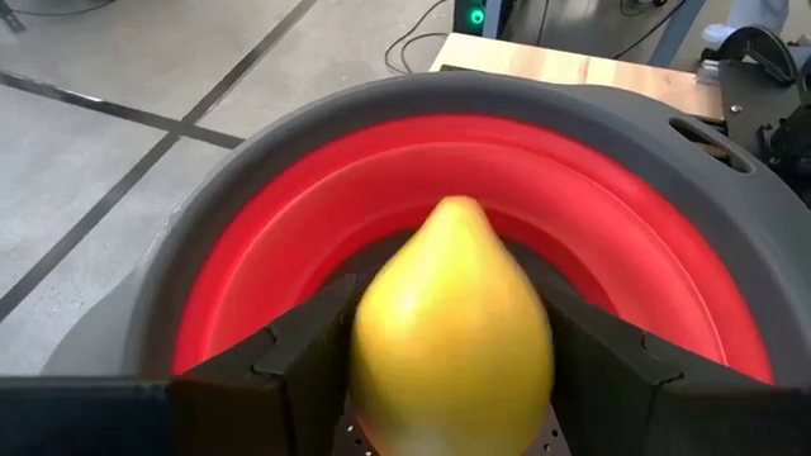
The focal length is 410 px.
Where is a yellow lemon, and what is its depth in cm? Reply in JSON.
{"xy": [451, 331], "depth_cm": 7.8}
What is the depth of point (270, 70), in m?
1.962
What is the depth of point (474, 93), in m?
0.156
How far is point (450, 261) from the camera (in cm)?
8.4
